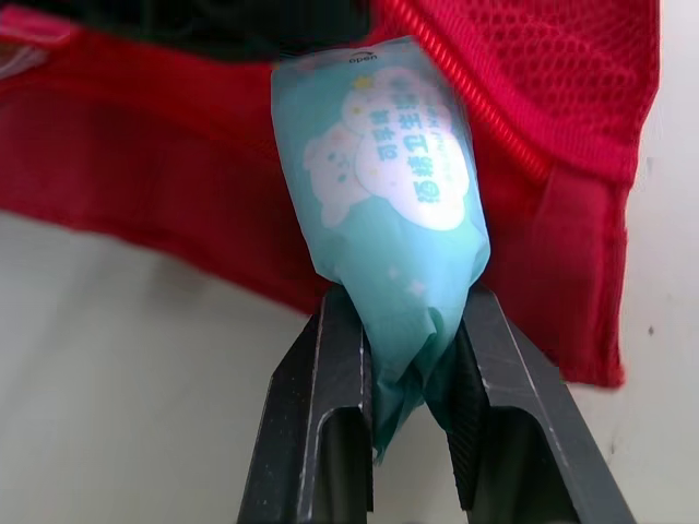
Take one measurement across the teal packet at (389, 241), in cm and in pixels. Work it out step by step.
Physical size ≈ 3.2 cm
Endpoints: (313, 265), (483, 212)
Size in the image = √((483 − 313)² + (265 − 212)²) = 178 px
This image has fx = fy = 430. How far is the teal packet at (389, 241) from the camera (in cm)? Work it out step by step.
Distance from the camera = focal length × physical size / size in the image = 430 × 3.2 / 178 = 7.7 cm
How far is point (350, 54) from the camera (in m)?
0.082
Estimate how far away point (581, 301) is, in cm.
8.4
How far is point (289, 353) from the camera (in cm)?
6.4
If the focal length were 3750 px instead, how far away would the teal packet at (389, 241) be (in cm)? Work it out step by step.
Distance from the camera = focal length × physical size / size in the image = 3750 × 3.2 / 178 = 67.4 cm
